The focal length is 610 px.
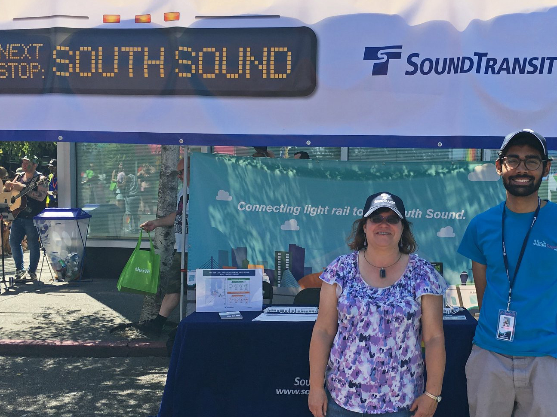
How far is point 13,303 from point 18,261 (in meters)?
1.50

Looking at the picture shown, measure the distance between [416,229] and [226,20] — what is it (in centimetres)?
241

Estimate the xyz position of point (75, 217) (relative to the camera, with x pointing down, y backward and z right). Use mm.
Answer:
(135, -9196, -3017)

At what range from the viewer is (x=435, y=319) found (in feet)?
9.04

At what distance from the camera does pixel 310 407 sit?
2.89 metres

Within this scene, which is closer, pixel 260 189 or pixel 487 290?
pixel 487 290

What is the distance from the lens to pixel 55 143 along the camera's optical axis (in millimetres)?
15261

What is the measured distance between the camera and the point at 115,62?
4017 mm

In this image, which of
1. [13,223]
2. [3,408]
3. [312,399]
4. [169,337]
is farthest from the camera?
[13,223]

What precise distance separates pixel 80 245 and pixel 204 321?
6.24 m

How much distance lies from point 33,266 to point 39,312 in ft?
7.04

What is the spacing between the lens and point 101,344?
647cm

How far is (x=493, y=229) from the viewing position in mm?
2987

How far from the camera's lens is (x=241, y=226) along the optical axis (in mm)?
5396

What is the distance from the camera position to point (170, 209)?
6.73 metres

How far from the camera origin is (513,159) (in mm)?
2946

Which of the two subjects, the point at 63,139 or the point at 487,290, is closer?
the point at 487,290

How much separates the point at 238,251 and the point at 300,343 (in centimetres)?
164

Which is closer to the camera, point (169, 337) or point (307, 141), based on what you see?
point (307, 141)

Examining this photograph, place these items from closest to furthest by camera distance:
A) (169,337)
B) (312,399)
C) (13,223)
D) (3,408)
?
(312,399)
(3,408)
(169,337)
(13,223)

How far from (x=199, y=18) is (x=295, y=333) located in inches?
83.3

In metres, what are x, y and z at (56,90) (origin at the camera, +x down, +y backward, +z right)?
(-0.78, -4.10, -1.48)

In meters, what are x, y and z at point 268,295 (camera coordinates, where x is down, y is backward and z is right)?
(0.74, -5.16, -0.09)
